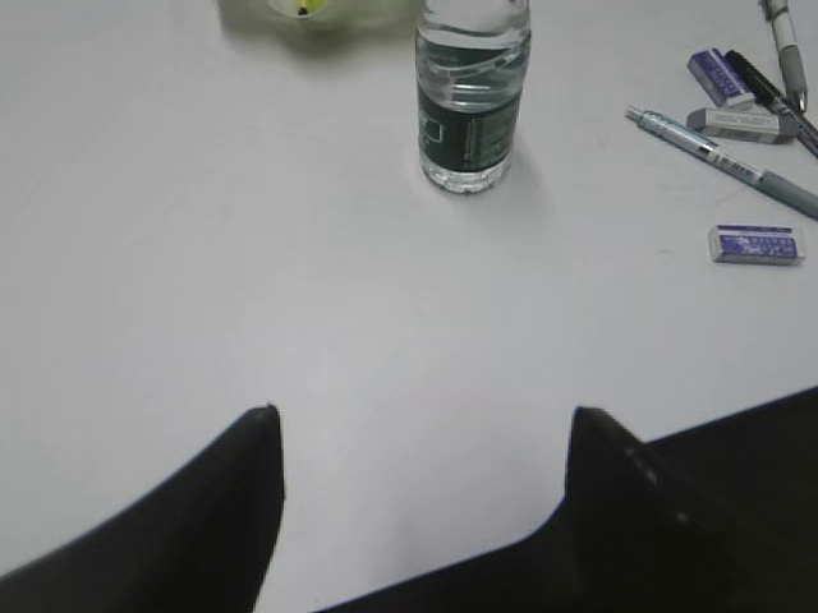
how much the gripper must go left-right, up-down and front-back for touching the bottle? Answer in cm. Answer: right by 2.9, then up by 3.9, then forward by 23.8
